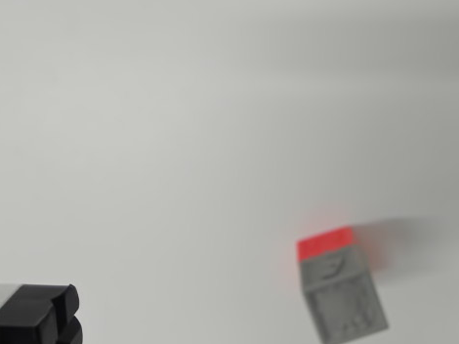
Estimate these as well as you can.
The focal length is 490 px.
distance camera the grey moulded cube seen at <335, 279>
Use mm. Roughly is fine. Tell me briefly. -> 378 mm or so.
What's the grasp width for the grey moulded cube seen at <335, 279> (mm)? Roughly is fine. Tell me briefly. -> That'd be about 53 mm.
